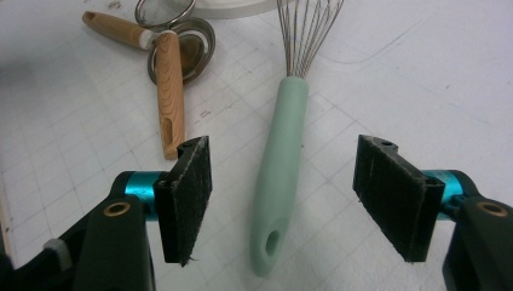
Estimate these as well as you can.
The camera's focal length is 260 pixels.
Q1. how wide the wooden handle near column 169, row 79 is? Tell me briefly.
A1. Close to 2 centimetres.

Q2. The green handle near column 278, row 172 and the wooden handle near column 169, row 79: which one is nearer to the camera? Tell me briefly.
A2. The green handle, it seems.

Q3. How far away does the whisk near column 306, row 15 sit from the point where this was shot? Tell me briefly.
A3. I'd estimate 26 centimetres.

